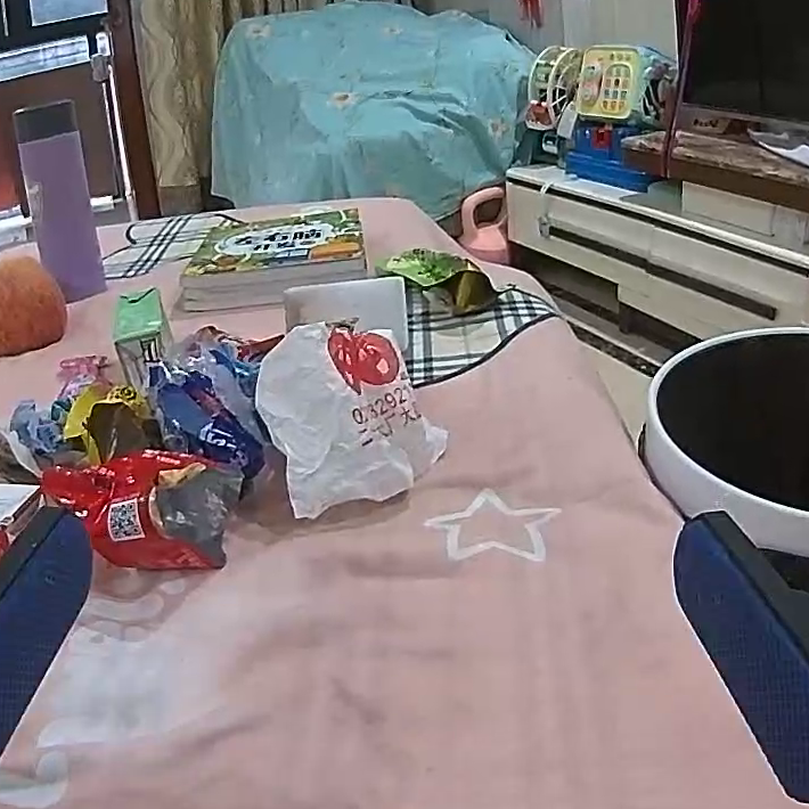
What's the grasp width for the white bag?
7.3 cm.

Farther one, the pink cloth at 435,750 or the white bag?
The white bag.

